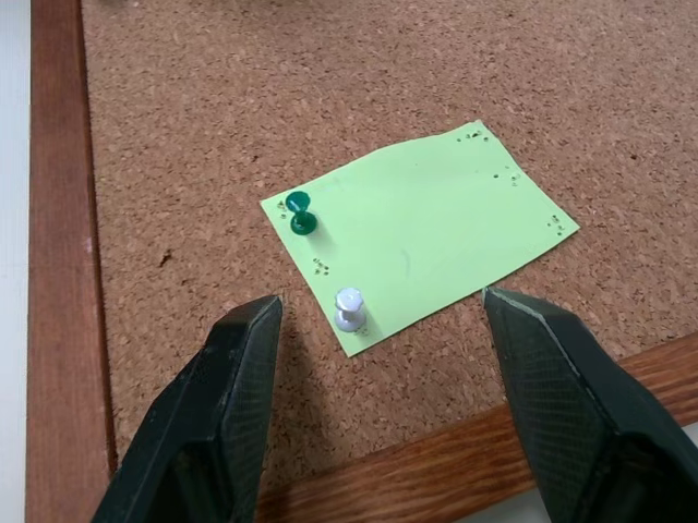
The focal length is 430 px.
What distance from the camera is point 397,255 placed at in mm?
122

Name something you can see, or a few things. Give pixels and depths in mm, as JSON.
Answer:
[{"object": "green pushpin", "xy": [298, 211], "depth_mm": 118}]

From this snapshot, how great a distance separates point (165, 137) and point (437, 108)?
0.093m

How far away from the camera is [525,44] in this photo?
6.42 inches

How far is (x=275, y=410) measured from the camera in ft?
0.339

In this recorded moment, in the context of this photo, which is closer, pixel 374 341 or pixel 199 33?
pixel 374 341

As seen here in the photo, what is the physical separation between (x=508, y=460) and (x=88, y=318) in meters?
0.111

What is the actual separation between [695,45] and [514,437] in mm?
171

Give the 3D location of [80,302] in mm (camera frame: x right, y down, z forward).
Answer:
(-71, 11, 115)

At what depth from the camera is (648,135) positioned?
0.471 feet

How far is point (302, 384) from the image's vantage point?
106 mm

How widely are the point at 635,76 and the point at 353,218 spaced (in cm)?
12.2

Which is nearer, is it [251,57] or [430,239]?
[430,239]

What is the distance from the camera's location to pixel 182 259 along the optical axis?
12.1 centimetres

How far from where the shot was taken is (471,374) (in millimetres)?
108

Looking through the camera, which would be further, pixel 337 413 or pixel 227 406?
pixel 337 413

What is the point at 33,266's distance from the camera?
12.0 centimetres

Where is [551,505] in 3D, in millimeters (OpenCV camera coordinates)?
(38, 44, 78)
